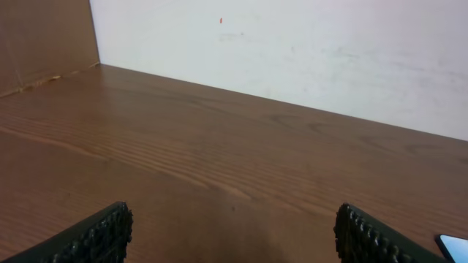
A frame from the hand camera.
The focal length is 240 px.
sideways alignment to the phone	right by 0.266 m
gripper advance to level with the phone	0.128 m
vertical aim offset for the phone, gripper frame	down by 0.180 m
